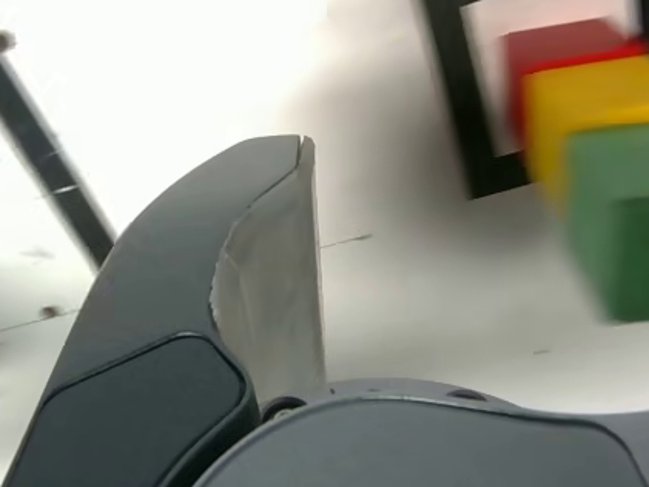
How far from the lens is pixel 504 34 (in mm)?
239

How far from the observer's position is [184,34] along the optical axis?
0.24m

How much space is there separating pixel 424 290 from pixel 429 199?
0.179 ft

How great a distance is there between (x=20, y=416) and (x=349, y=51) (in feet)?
0.99

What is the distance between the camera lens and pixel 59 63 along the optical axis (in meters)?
0.25

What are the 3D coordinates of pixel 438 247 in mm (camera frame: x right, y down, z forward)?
(56, 1, 299)

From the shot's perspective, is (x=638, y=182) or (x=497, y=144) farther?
(x=497, y=144)

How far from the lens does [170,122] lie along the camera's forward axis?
262mm

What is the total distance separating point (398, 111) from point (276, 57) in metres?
0.06

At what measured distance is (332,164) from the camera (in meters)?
0.27

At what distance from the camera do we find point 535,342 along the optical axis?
334mm

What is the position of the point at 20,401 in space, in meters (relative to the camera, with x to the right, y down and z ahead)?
(-0.185, 0.096, 0.368)

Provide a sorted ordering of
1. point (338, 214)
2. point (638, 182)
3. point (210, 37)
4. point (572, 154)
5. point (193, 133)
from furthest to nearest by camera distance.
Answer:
point (338, 214)
point (193, 133)
point (210, 37)
point (572, 154)
point (638, 182)

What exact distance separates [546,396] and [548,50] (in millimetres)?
217

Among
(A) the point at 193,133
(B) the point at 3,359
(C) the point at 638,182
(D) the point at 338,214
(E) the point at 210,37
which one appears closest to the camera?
(C) the point at 638,182

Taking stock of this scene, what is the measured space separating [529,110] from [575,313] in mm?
148

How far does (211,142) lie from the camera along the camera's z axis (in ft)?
0.88

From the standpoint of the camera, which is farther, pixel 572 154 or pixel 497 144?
pixel 497 144

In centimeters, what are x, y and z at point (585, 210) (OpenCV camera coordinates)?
(7.4, -1.0, 17.1)

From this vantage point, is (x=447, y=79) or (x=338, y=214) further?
(x=338, y=214)

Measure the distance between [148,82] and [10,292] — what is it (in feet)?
0.49

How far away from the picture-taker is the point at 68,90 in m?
0.25

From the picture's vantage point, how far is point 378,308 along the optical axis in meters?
0.32
